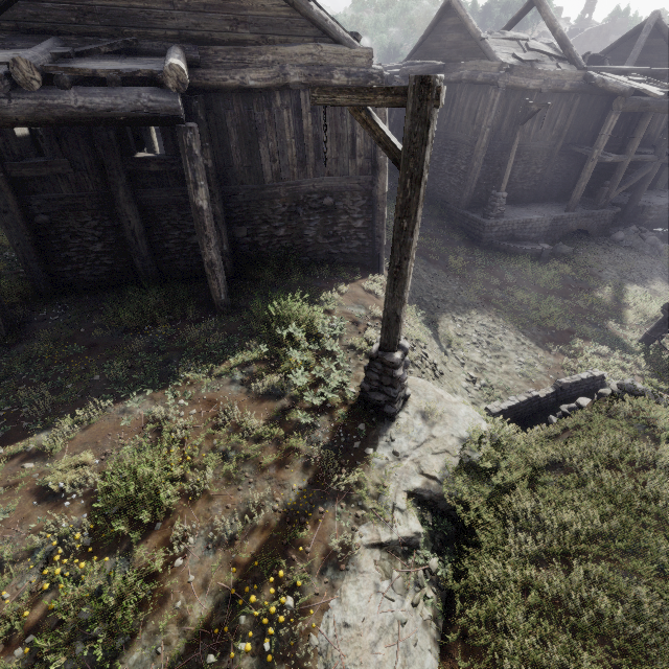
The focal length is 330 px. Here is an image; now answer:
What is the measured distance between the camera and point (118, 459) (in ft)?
16.7

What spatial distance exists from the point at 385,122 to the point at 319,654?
10825 mm

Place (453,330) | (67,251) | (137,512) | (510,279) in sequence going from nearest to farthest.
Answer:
(137,512) → (67,251) → (453,330) → (510,279)

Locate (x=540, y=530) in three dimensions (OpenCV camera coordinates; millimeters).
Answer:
(2765, 2625, 4480)

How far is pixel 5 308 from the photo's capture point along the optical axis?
24.0ft

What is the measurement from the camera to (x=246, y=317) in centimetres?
800

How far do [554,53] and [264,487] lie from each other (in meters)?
22.0

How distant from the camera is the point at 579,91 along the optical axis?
16.1 m

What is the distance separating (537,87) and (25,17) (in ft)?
60.3

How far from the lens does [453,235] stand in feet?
55.1

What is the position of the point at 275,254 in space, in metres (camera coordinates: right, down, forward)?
(-1.75, -2.37, 9.93)

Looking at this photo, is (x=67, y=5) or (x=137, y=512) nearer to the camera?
(x=137, y=512)

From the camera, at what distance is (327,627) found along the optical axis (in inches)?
143

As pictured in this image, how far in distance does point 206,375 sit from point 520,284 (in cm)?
1353

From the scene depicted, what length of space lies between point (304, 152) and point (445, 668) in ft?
33.9

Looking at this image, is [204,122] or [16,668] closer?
[16,668]

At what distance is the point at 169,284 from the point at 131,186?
8.25 ft

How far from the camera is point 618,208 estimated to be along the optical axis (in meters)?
18.0

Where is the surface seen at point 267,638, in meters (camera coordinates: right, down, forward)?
(-0.71, 3.19, 3.52)

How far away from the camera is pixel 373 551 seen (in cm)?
428

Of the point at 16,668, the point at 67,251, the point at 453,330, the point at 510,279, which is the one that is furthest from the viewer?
the point at 510,279

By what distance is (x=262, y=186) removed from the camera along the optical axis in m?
9.20

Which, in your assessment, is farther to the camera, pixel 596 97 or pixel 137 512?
pixel 596 97
